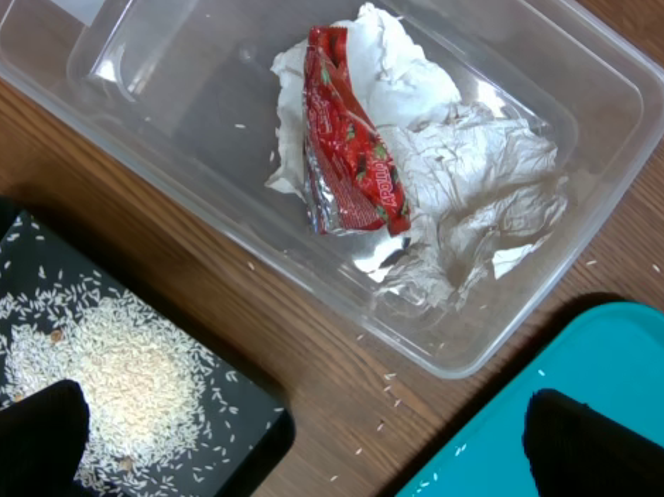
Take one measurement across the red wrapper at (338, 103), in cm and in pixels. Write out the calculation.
True size ≈ 12.1 cm
Endpoints: (323, 27), (363, 231)
Size in pixels = √((363 − 323)² + (231 − 27)²) = 208 px
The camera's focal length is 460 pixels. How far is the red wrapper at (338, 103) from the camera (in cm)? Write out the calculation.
Distance from the camera = focal length × true size / size in pixels = 460 × 12.1 / 208 = 26.8 cm
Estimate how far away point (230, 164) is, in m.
0.329
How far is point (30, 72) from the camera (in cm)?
26.4
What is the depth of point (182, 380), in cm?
34.6
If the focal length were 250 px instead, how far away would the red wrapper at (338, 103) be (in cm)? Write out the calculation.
Distance from the camera = focal length × true size / size in pixels = 250 × 12.1 / 208 = 14.5 cm
